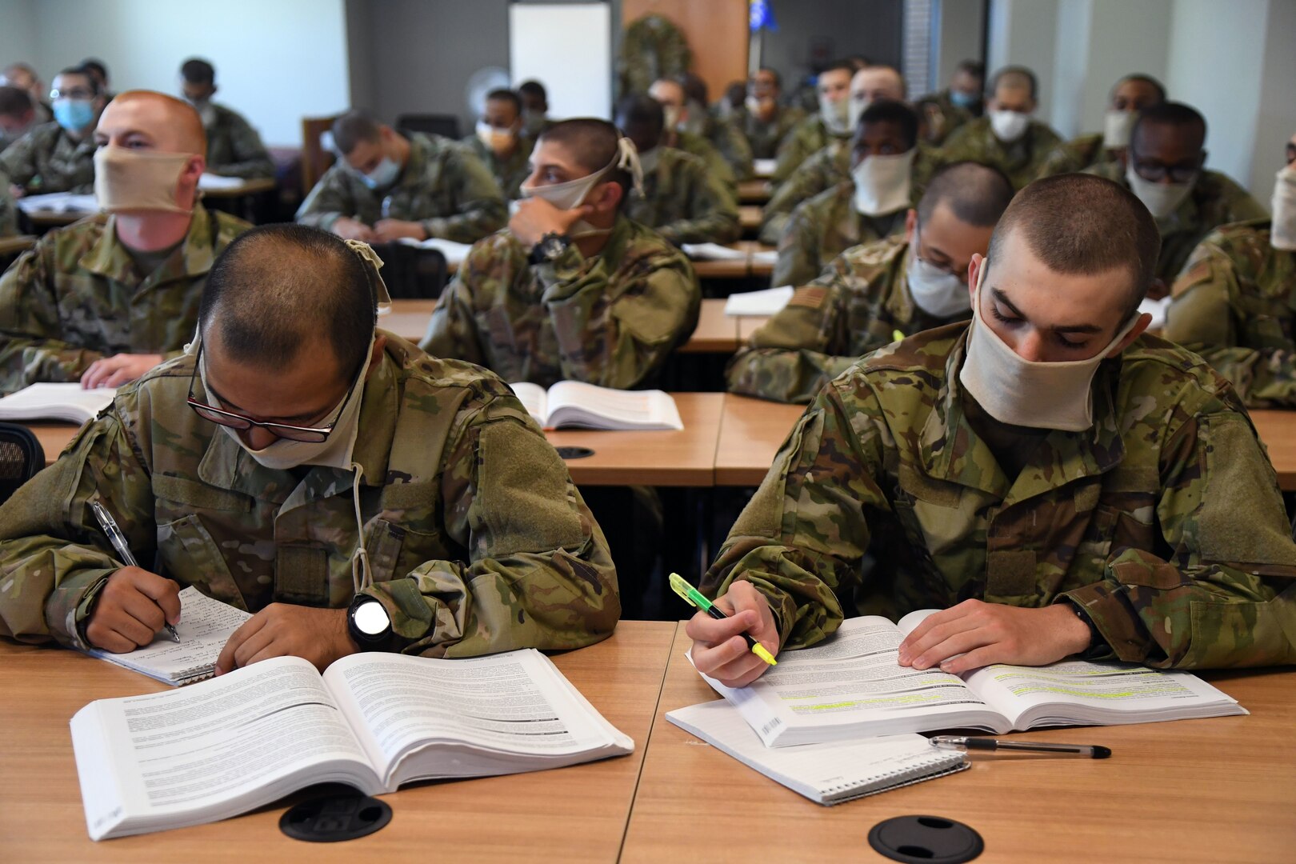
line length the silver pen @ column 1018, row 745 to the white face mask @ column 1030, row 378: 0.35 m
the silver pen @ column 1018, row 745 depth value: 1.51 m
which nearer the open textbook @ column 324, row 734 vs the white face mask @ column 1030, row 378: The open textbook
